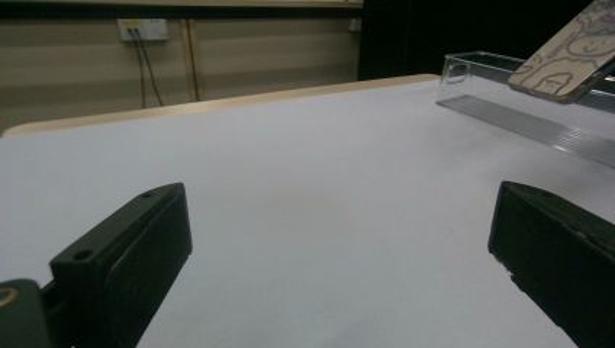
Is the box at (508, 109) set back farther from the camera than the patterned case at (570, 61)?
Yes

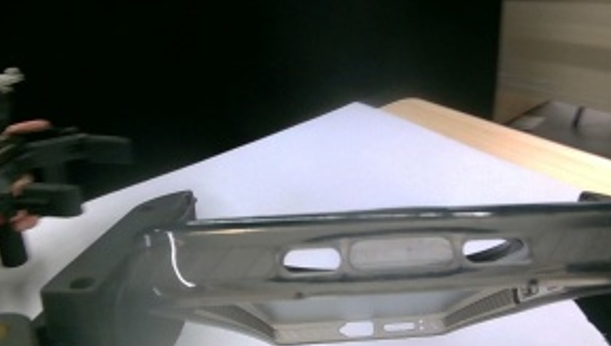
Is the case at (399, 255) set back farther from the camera than the surface at (461, 332)?
No

